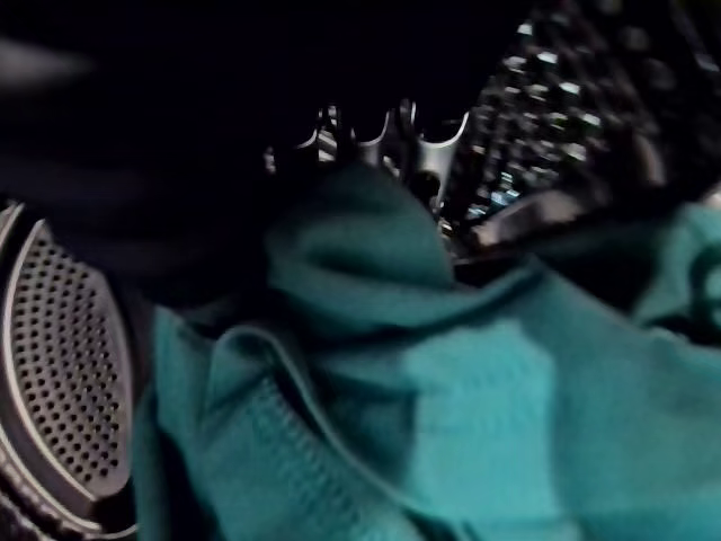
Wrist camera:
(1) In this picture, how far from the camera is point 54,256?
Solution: The depth is 14.1 inches.
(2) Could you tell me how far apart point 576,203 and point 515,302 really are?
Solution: It's about 4.3 inches.
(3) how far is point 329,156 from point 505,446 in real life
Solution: About 3.7 inches.
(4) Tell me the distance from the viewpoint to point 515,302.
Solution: It's roughly 2.9 inches from the lens.
